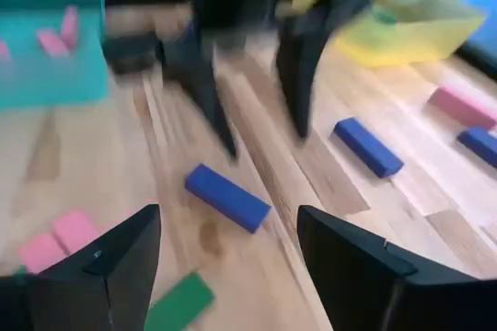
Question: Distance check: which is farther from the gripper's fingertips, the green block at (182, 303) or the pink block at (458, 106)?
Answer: The pink block

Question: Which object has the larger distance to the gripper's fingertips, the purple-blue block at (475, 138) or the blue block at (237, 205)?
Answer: The purple-blue block

